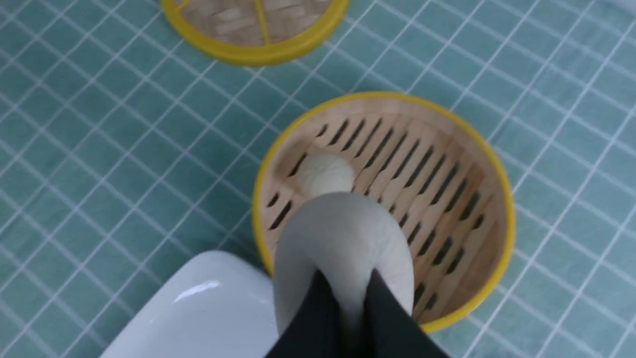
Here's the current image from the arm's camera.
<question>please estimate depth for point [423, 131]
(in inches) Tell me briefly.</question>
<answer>It's 17 inches away.</answer>
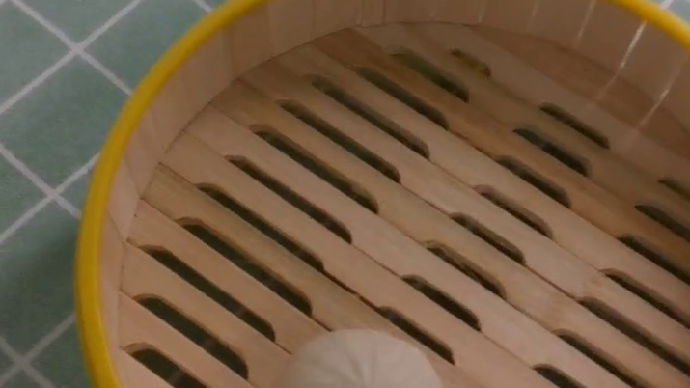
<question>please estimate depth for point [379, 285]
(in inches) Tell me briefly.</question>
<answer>It's 11 inches away.</answer>
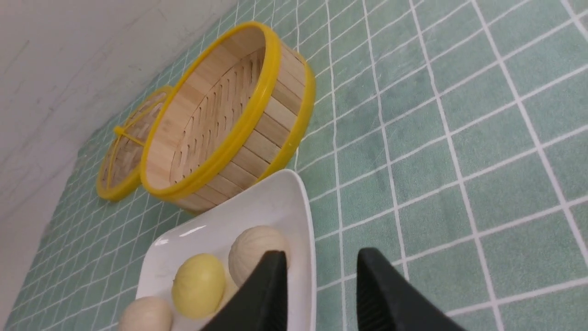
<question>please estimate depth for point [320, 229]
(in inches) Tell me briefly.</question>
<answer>It's 13 inches away.</answer>
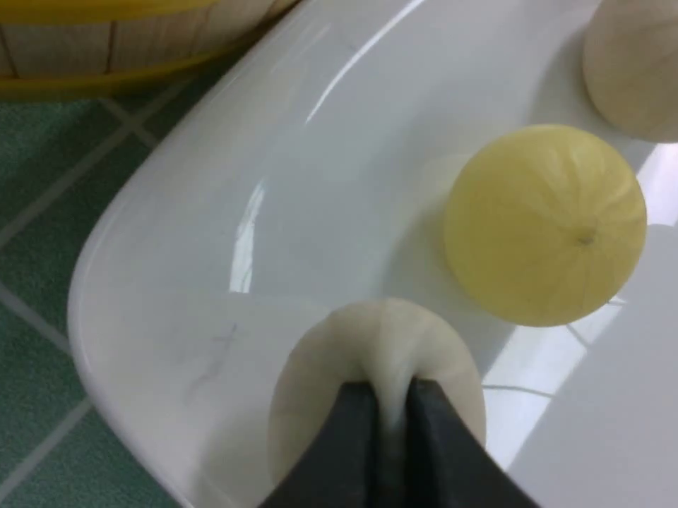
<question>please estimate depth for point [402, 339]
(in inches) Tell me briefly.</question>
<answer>It's 5 inches away.</answer>
